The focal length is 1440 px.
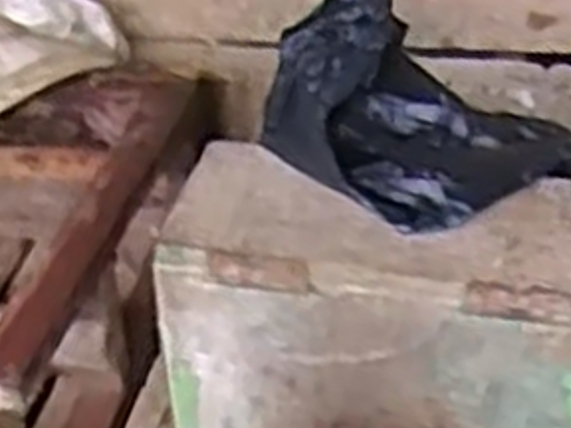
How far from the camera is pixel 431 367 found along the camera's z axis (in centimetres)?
106.2

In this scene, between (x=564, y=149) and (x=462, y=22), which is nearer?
(x=564, y=149)

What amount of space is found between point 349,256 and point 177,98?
0.657m

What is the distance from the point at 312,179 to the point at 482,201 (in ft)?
0.431

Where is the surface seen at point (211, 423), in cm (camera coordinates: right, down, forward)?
(-5.8, 16.6, 114.8)

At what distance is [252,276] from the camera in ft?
3.415

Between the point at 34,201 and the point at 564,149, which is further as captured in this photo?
the point at 34,201

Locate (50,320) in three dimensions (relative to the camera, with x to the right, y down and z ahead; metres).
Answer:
(-0.207, 0.094, 1.301)

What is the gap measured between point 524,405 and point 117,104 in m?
0.704

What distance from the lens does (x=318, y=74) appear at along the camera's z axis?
1087 millimetres

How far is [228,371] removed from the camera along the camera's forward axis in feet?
3.666

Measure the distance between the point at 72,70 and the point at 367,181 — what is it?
2.313 feet

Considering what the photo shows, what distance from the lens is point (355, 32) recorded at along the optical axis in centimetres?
108.8

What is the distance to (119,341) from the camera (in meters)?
1.472

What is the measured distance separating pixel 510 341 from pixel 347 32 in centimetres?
26.3

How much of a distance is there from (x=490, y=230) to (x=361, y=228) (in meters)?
0.094

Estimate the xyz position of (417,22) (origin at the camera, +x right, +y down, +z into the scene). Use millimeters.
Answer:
(167, -242, 1823)

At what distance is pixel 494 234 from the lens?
103.2cm

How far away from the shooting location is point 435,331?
103.2 centimetres

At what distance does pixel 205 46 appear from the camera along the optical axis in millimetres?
1867
